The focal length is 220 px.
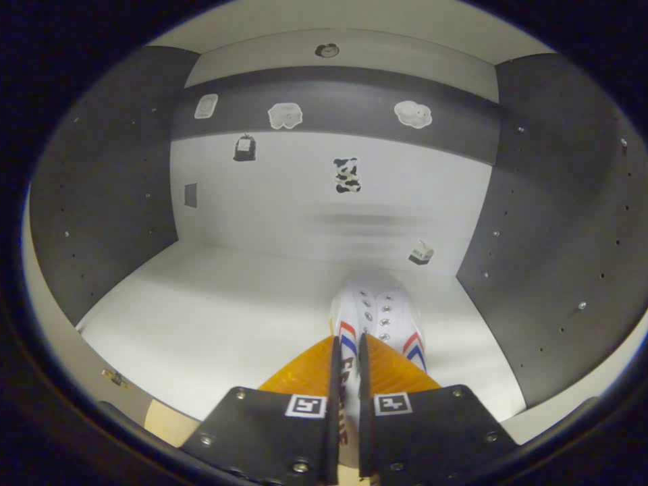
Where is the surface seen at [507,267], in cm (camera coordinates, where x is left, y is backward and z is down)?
(-21.0, -18.3, 3.1)

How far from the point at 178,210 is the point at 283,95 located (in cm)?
27.2

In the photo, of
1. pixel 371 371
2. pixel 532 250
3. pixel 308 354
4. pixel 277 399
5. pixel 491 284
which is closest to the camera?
pixel 277 399

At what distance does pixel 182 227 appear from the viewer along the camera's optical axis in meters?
0.334

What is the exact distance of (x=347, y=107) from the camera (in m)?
0.219

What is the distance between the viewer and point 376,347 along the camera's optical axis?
0.120 meters

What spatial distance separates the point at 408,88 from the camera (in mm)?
193

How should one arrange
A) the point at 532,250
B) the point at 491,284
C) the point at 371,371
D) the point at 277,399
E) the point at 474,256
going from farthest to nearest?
1. the point at 474,256
2. the point at 491,284
3. the point at 532,250
4. the point at 371,371
5. the point at 277,399

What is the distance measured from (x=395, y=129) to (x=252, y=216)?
23.7 centimetres

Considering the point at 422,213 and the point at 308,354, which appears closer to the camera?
the point at 308,354

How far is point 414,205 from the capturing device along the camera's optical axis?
0.266 m

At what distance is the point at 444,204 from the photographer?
10.17 inches

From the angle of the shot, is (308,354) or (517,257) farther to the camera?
(517,257)

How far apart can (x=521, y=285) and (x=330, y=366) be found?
212 mm

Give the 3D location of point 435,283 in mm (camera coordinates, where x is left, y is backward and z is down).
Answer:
(-167, -292, 69)

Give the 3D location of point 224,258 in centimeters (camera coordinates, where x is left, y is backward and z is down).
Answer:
(15.5, -31.0, 2.7)

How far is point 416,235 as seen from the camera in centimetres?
28.5

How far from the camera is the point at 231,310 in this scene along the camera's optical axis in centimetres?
21.8

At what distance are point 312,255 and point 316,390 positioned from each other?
0.824 ft

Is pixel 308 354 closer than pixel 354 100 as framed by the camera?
Yes

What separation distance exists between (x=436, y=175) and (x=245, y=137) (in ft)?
0.862

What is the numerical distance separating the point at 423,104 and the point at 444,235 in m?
0.212

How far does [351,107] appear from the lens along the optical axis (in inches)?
8.61
